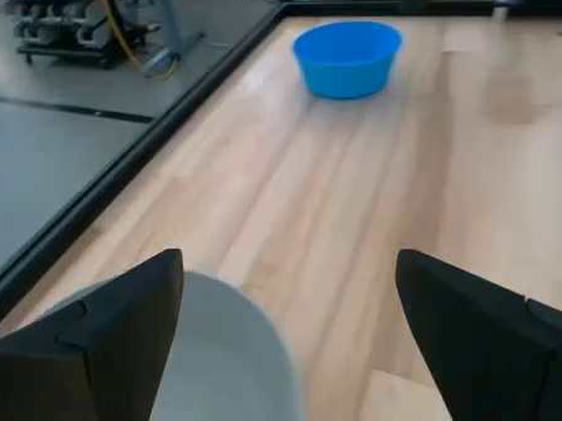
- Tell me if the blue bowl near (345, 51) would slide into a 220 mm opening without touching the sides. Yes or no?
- yes
